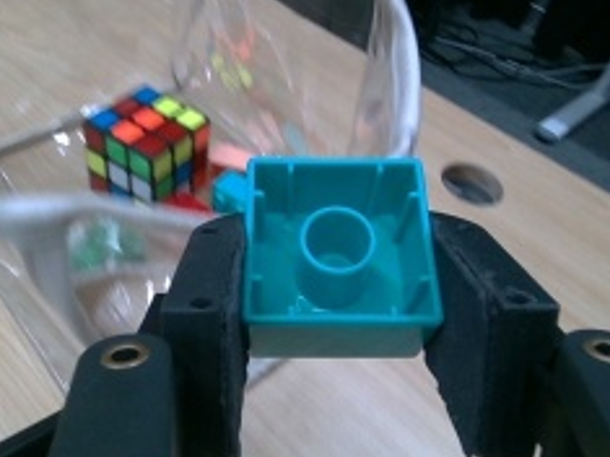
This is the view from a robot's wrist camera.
Question: Pixel 494,37 is how far from the camera?
Answer: It's about 209.7 centimeters away.

Question: Pixel 170,45 is how far from the camera?
Answer: It's about 51.1 centimeters away.

Question: The colour cube at 144,141 is how far from the camera?
Answer: It's about 32.8 centimeters away.

Question: Pixel 380,84 is how far from the camera?
Answer: It's about 22.1 centimeters away.

Question: Pixel 510,50 is how far from the camera?
Answer: It's about 205.0 centimeters away.

